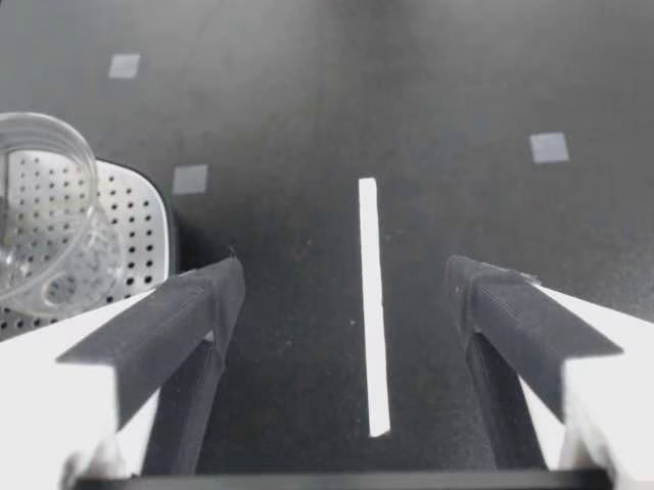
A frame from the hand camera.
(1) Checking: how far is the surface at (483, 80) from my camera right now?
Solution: 15.4 inches
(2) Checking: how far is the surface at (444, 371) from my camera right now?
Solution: 12.6 inches
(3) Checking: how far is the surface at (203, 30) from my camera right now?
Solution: 17.0 inches
